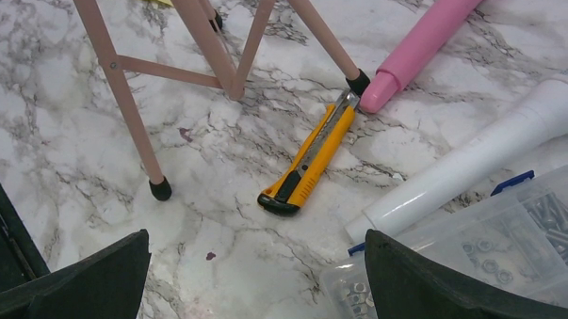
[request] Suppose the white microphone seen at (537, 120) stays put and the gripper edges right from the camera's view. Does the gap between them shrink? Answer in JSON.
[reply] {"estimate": "yes"}
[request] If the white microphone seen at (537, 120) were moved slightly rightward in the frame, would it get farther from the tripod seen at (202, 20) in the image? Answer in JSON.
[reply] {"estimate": "yes"}
